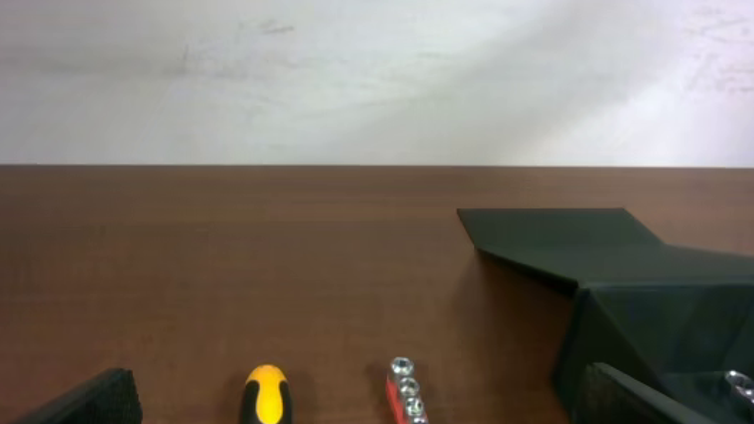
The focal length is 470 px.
The left/right gap between the gripper fingers and the screwdriver measures 0.05 m left.
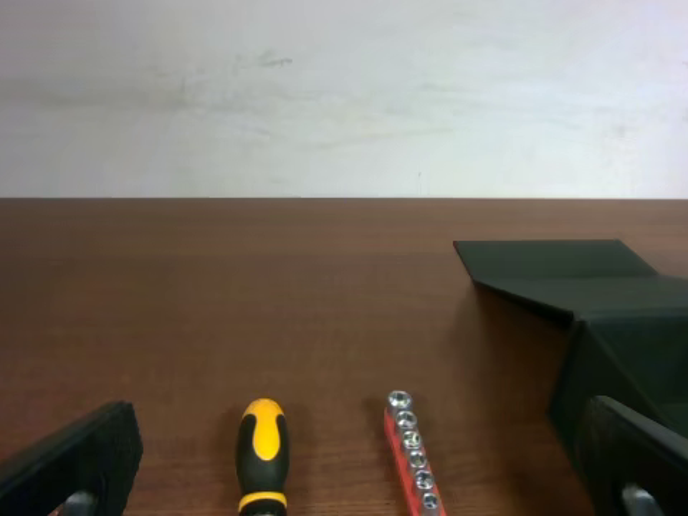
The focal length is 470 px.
The left/right gap between the gripper fingers and the screwdriver measures 0.05 m left.
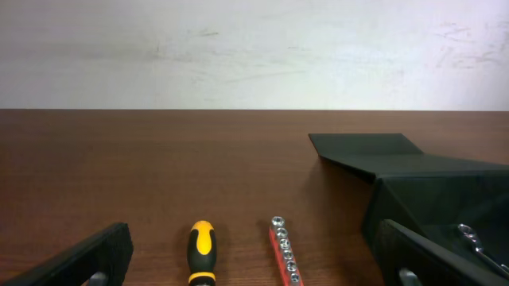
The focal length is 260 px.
The left/right gap between the gripper fingers and the screwdriver measures 0.05 m left.
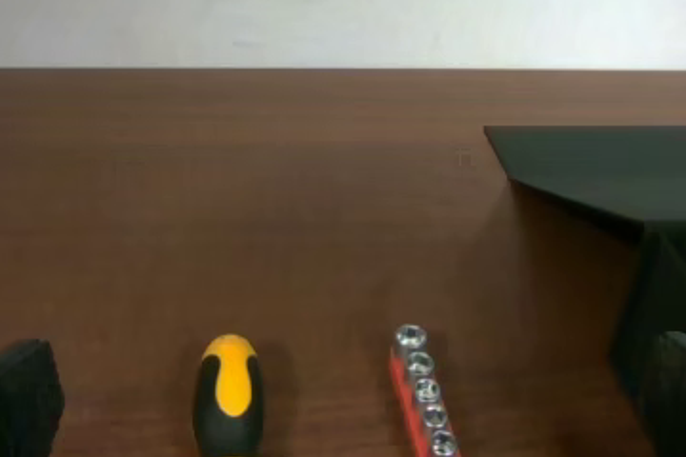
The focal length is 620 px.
The left/right gap between the gripper fingers and the screwdriver measures 0.05 m left.
